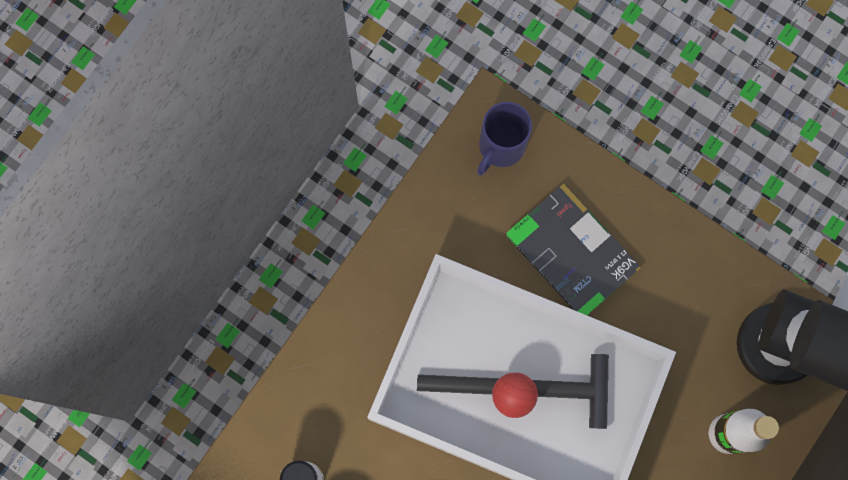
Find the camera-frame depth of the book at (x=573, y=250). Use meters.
About 2.07 m
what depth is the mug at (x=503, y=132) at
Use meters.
About 2.12 m
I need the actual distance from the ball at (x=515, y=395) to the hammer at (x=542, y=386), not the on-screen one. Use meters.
About 0.08 m
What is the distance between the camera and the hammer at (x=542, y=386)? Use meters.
About 2.02 m
